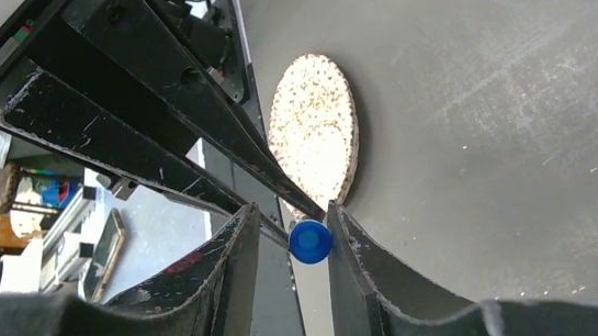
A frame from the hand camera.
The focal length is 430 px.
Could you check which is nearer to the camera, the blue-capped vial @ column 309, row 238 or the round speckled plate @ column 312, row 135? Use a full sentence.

Depth-wise, of the blue-capped vial @ column 309, row 238 and the round speckled plate @ column 312, row 135, the nearer is the blue-capped vial.

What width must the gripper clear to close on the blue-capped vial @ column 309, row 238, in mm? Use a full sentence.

The blue-capped vial @ column 309, row 238 is approximately 13 mm in width.

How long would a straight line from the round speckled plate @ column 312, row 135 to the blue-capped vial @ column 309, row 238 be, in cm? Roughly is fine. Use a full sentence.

The vector from the round speckled plate @ column 312, row 135 to the blue-capped vial @ column 309, row 238 has a length of 28 cm.

